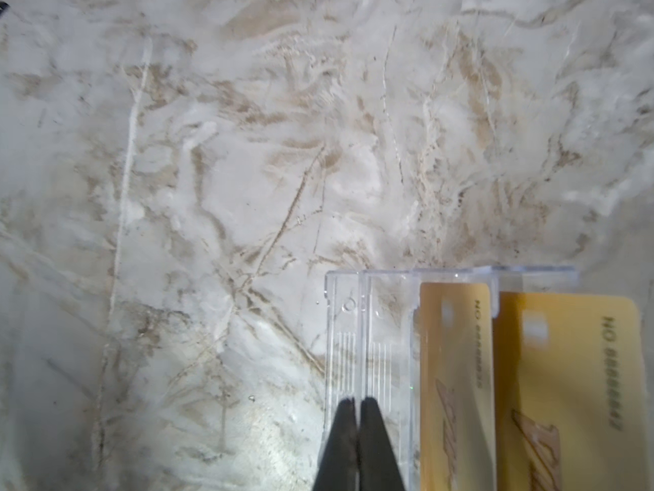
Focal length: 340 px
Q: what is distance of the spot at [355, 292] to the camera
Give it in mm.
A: The spot at [355, 292] appears at a camera distance of 209 mm.
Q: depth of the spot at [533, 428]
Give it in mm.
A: The z-distance from the camera to the spot at [533, 428] is 100 mm.
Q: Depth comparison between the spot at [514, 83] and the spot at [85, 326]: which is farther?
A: Of the spot at [514, 83] and the spot at [85, 326], the more remote from the camera is the spot at [85, 326].
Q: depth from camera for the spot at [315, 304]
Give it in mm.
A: The spot at [315, 304] lies at roughly 216 mm from the camera.
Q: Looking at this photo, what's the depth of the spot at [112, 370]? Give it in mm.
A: The distance from the camera to the spot at [112, 370] is 257 mm.
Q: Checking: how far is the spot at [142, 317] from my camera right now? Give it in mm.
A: The distance between the camera and the spot at [142, 317] comes out to 254 mm.
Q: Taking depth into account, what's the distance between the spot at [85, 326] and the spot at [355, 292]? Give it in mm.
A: Measured point to point, the spot at [85, 326] and the spot at [355, 292] are 202 mm apart.
